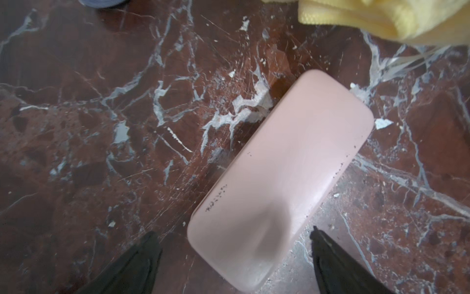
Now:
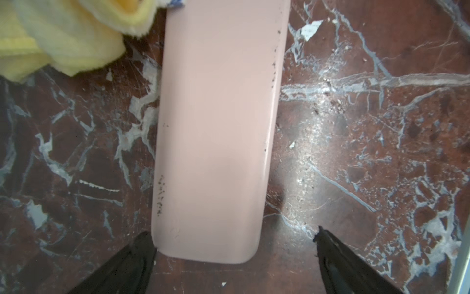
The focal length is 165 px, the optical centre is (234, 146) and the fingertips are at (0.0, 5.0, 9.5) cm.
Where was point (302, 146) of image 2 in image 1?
[343, 200]
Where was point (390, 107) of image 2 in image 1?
[421, 210]
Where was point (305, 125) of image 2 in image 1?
[352, 185]
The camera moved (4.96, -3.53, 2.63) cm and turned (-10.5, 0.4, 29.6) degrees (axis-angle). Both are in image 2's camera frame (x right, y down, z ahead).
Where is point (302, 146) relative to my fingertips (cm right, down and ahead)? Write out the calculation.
In image 1: (343, 200)
Lens distortion: small
Without the rotation = (343, 200) rotated by (10.5, -0.4, -29.6) degrees = (345, 111)
Disparity in x = 345 - 302 = 43 px
Pixels from centre = 345 - 234 = 111 px
Depth = (focal length * move right - pixels from centre * move ahead) / disparity = (165 * 4.96 - 111 * 2.63) / 43 = (818.4 - 291.93) / 43 = 526.47 / 43 = 12.2 cm
Right of the camera = (x - centre x) * depth / focal length = (302 - 234) * 12.2 / 165 = 5.0 cm
Down from the camera = (y - centre y) * depth / focal length = (146 - 146) * 12.2 / 165 = 0.0 cm
Offset = (right, down, depth) - fingertips = (5.0, 0.0, 12.2) - (0.0, 5.0, 9.5) = (5.0, -5.0, 2.7) cm
Between the fingers? no
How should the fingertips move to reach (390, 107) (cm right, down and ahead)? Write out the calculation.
In image 1: (421, 210)
Lens distortion: small
Without the rotation = (421, 210) rotated by (10.5, -0.4, -29.6) degrees = (418, 81)
Disparity in x = 418 - 390 = 28 px
Pixels from centre = 418 - 234 = 184 px
Depth = (focal length * move right - pixels from centre * move ahead) / disparity = (165 * 4.96 - 184 * 2.63) / 28 = (818.4 - 483.92) / 28 = 334.48 / 28 = 11.9 cm
Right of the camera: about 11.3 cm
Down from the camera: about -2.6 cm
Offset = (right, down, depth) - fingertips = (11.3, -2.6, 11.9) - (0.0, 5.0, 9.5) = (11.3, -7.6, 2.4) cm
Between the fingers? no
